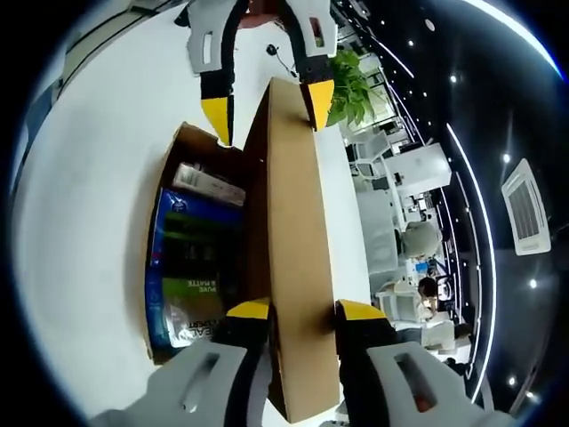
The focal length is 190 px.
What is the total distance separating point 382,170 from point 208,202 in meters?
3.387

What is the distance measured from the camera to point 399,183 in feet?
14.774

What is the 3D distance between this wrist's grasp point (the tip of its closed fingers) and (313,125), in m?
0.141

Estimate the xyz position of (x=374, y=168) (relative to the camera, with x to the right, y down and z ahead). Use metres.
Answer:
(1.331, -0.823, 2.922)

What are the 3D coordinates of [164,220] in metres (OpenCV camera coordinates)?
(-0.157, 0.004, 0.183)

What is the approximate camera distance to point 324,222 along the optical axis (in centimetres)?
12.4

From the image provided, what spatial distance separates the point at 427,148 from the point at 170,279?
586.9 centimetres

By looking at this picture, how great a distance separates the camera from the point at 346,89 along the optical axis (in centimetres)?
47.9

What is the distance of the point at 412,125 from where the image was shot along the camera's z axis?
4.533 metres

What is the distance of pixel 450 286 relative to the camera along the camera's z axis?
205.3cm

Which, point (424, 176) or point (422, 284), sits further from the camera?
point (424, 176)

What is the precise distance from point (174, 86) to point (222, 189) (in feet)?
0.960

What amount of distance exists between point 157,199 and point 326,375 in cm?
24.2

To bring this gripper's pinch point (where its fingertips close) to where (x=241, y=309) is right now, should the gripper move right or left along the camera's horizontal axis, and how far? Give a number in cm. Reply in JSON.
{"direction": "left", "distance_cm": 4.1}

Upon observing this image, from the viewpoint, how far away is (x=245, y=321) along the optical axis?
0.076m

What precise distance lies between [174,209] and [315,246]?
18.4 centimetres

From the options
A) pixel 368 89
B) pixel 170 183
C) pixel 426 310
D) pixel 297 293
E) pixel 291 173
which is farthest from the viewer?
pixel 426 310

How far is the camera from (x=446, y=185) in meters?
4.275

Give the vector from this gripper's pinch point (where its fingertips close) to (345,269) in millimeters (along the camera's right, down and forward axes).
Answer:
(172, 144, 541)

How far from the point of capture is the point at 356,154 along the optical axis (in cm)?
248.8

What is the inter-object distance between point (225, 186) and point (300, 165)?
170mm

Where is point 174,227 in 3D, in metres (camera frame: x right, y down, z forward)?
(-0.146, 0.012, 0.191)

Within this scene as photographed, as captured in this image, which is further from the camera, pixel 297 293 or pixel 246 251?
pixel 246 251

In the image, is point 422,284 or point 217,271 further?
point 422,284

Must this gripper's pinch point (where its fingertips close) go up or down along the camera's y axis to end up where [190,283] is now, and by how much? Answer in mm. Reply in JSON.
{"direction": "down", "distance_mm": 24}

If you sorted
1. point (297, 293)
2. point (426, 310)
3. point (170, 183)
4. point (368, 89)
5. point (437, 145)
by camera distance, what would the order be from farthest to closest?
point (437, 145), point (426, 310), point (368, 89), point (170, 183), point (297, 293)

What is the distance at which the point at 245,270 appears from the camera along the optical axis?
23.6 cm
